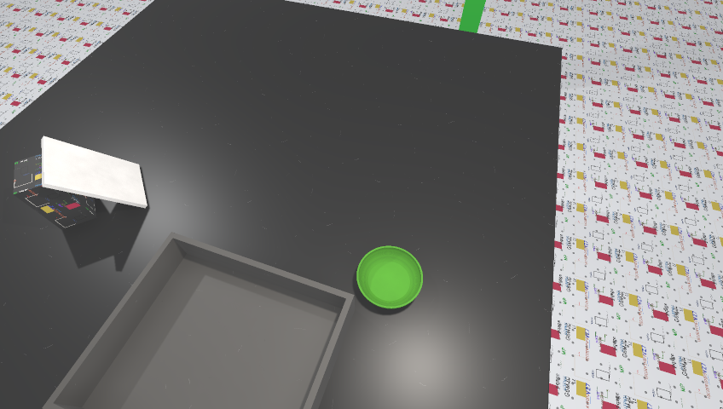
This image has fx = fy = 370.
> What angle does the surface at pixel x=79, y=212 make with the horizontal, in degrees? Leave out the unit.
90
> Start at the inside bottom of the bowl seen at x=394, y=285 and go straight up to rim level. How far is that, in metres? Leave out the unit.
0.019
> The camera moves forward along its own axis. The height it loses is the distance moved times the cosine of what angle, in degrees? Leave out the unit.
34
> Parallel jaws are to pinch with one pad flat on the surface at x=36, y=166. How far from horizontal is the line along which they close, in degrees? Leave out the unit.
90
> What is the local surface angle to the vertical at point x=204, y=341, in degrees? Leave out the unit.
90
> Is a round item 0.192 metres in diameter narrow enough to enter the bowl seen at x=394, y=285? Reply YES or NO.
NO
